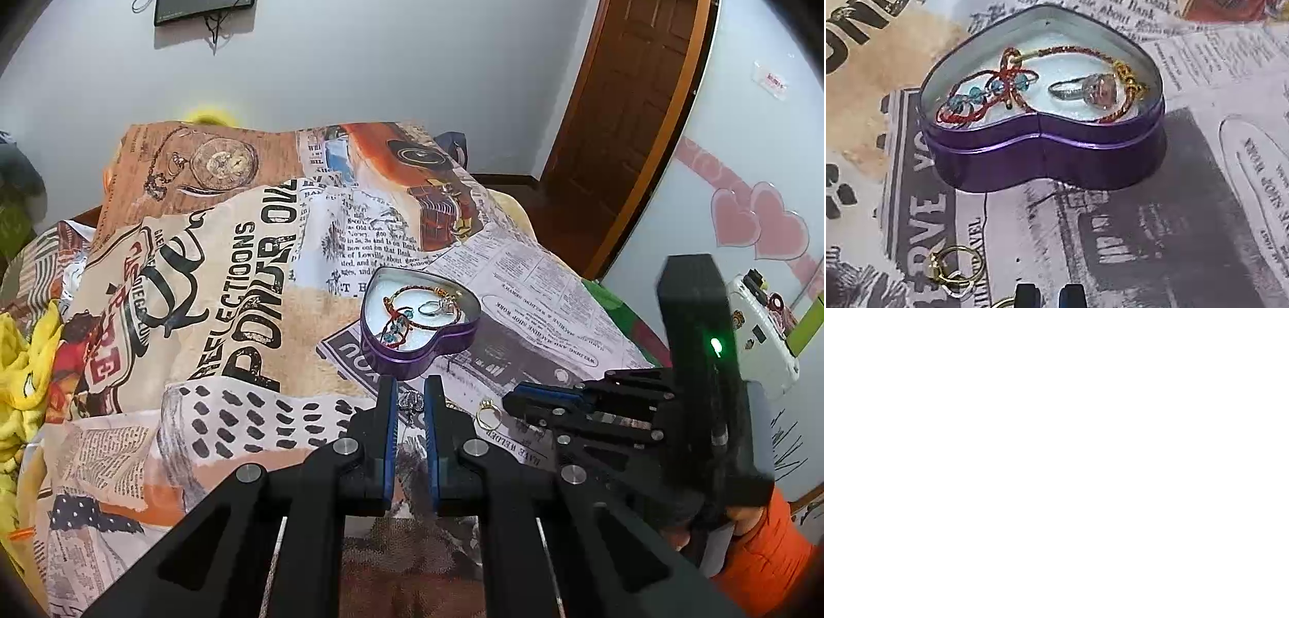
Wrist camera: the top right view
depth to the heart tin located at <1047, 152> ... 17.7 centimetres
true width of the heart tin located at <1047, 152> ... 10.0 centimetres
